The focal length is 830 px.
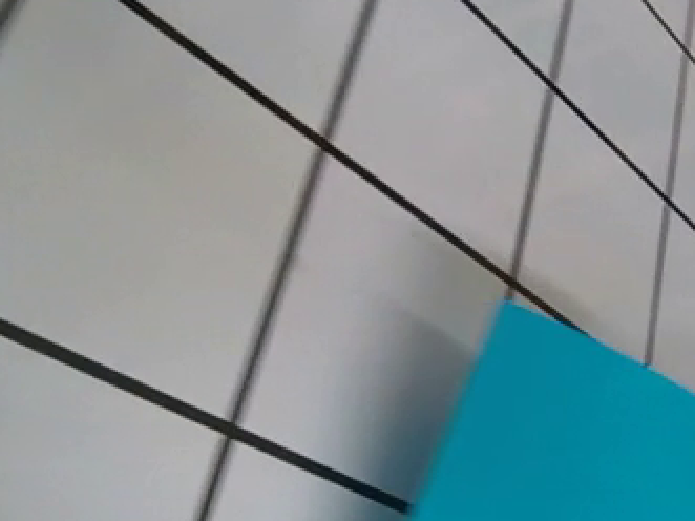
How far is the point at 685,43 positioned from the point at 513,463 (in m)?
0.32

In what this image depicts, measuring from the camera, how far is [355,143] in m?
0.29

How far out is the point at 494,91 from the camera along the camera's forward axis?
1.130ft

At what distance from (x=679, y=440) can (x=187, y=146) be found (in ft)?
0.56

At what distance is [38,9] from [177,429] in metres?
0.12

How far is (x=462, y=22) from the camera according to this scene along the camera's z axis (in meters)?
0.34

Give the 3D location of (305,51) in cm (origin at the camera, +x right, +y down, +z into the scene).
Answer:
(-1.4, -6.9, 28.1)

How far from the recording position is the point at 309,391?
0.25m

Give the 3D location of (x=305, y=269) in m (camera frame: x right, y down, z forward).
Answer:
(-0.013, 0.003, 0.263)

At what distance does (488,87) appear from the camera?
34.2cm

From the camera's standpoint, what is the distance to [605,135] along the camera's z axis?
1.294 feet

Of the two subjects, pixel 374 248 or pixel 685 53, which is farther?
pixel 685 53

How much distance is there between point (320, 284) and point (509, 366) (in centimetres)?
6.5

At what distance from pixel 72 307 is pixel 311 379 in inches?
3.04

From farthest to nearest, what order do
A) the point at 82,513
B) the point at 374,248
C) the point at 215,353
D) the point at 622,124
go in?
the point at 622,124, the point at 374,248, the point at 215,353, the point at 82,513

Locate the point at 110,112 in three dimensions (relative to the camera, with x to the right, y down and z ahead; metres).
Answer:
(-0.064, -0.040, 0.231)

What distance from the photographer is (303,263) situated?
0.864ft

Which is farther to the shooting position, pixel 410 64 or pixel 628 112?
pixel 628 112

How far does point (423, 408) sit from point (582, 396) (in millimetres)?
59

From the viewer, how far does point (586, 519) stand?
0.23 m

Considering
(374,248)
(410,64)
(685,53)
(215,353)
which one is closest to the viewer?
(215,353)

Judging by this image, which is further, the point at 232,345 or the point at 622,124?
the point at 622,124

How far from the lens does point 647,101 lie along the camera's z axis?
42.6 cm
